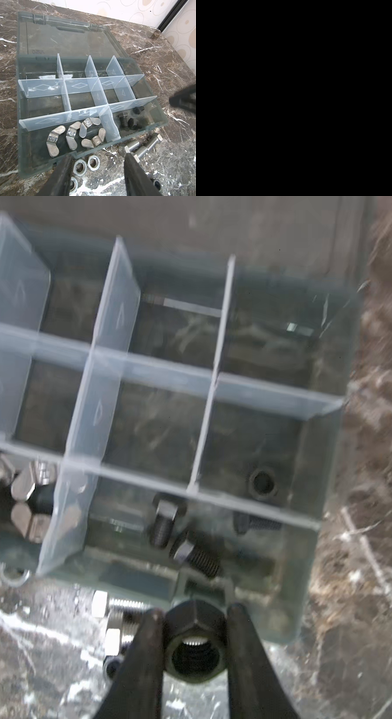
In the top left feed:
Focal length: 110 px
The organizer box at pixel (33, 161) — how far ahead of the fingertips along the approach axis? 0.059 m
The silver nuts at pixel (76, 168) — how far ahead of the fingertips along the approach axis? 0.060 m
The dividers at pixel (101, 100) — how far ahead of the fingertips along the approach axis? 0.148 m
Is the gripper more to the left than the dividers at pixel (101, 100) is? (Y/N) Y
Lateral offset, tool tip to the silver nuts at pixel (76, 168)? 0.037 m left
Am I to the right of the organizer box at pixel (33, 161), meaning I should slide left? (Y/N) Y
